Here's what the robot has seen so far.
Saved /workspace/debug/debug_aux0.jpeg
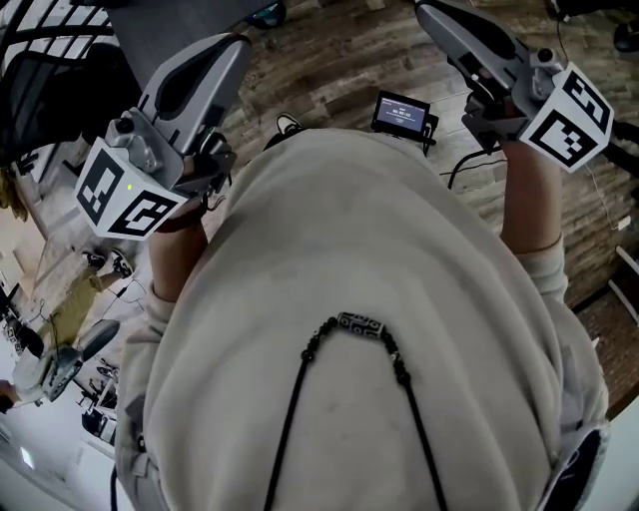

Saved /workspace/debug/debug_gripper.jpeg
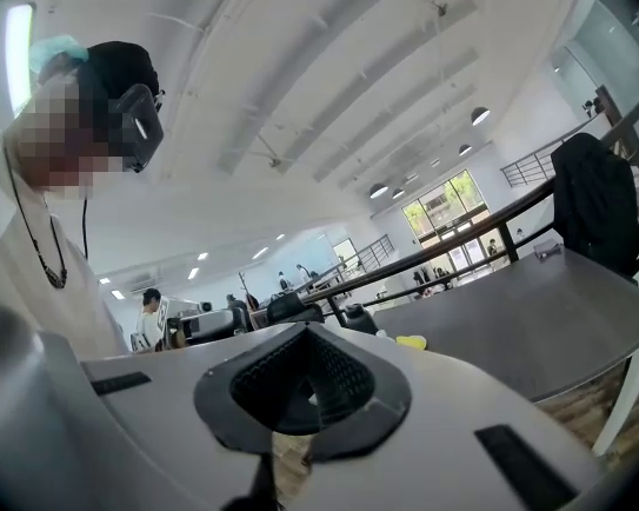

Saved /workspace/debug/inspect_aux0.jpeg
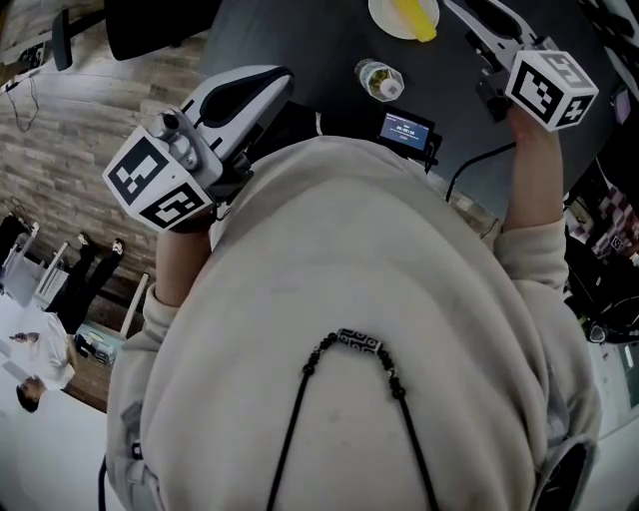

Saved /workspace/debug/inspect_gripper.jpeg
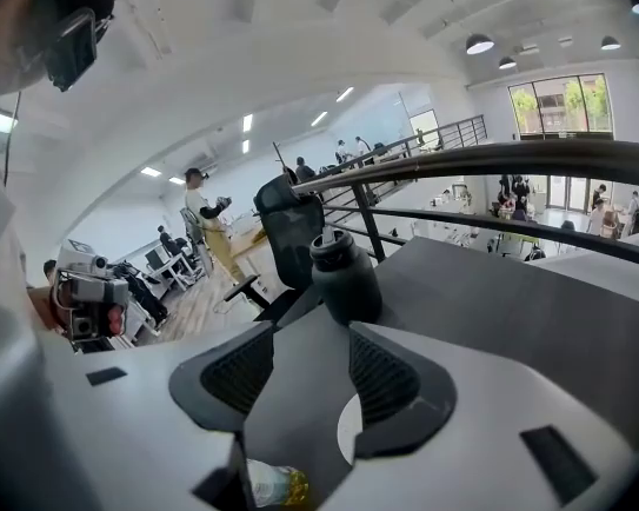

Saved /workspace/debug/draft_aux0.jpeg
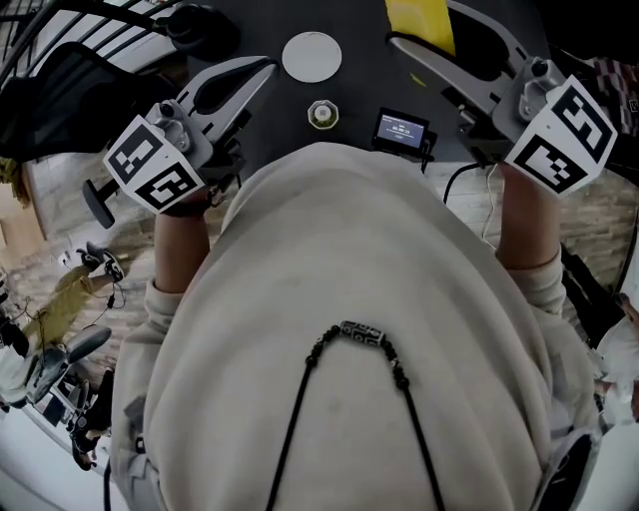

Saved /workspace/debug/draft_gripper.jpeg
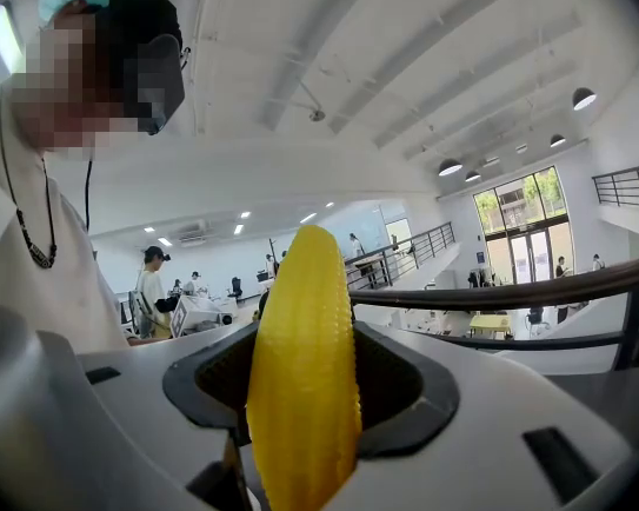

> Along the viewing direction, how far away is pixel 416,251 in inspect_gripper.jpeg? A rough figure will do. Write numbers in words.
fifty-two centimetres
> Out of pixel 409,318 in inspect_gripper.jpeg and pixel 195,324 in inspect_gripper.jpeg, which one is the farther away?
pixel 195,324 in inspect_gripper.jpeg
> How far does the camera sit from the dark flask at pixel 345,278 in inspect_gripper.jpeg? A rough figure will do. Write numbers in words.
thirty-four centimetres
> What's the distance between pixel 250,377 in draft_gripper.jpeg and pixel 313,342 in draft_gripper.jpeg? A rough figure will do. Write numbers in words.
four centimetres
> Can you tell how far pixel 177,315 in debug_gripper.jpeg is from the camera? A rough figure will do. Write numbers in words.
twenty-four centimetres
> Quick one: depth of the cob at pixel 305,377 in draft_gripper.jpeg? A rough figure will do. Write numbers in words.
seven centimetres
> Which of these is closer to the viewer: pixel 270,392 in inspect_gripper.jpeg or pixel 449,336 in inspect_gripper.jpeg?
pixel 449,336 in inspect_gripper.jpeg
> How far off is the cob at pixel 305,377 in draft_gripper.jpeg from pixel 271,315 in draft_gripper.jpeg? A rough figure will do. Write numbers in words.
three centimetres
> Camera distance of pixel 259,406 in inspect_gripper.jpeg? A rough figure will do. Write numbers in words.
thirty centimetres
